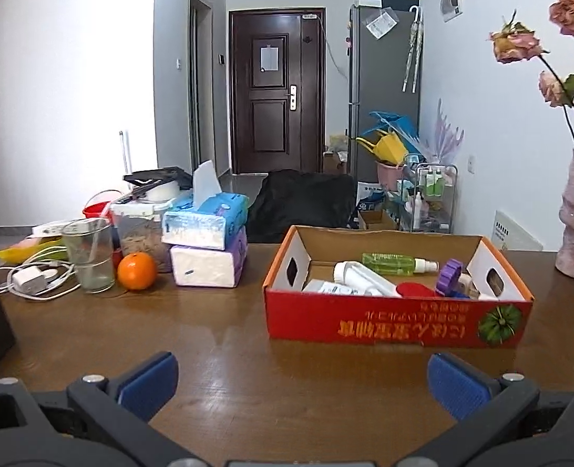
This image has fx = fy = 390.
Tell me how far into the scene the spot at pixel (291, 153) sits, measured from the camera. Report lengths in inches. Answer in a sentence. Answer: In camera coordinates, the spot at pixel (291, 153) has a depth of 189.6 inches.
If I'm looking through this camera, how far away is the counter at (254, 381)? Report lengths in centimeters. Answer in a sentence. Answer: From the viewpoint of this photo, the counter at (254, 381) is 39.8 centimeters away.
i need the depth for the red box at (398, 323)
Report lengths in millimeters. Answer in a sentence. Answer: The red box at (398, 323) has a depth from the camera of 434 millimeters.
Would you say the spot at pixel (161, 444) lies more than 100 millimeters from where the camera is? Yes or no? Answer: No.
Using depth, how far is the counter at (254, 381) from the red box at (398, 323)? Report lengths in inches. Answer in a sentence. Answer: The actual distance between the counter at (254, 381) and the red box at (398, 323) is close to 7.0 inches.
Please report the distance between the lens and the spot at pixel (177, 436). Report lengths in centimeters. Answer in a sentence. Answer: Seen from the camera, the spot at pixel (177, 436) lies at a depth of 32.0 centimeters.
